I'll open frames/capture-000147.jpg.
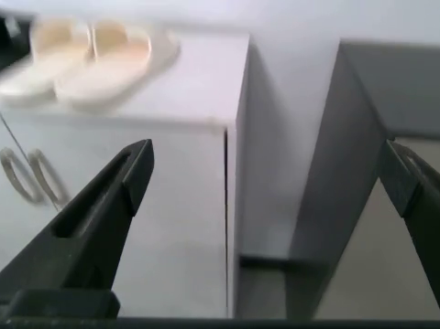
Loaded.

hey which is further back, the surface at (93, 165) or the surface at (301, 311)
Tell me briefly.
It would be the surface at (301, 311).
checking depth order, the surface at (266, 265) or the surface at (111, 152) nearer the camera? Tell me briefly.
The surface at (111, 152).
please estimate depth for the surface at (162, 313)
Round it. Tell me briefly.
67 centimeters or so.
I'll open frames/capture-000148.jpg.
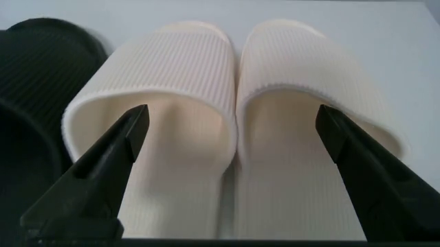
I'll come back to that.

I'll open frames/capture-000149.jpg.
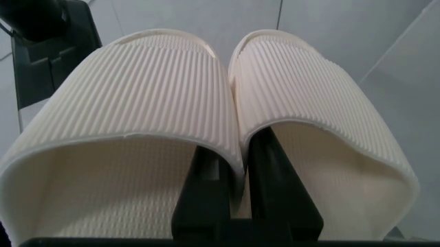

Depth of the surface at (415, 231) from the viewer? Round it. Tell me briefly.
Approximately 29 centimeters.
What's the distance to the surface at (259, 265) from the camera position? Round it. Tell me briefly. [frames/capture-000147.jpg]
Around 94 centimeters.
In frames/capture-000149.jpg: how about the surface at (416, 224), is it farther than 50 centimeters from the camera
Nope.
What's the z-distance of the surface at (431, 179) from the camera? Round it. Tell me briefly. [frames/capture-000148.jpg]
Maybe 18 centimeters.
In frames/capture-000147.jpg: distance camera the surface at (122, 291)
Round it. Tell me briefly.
Estimated at 63 centimeters.
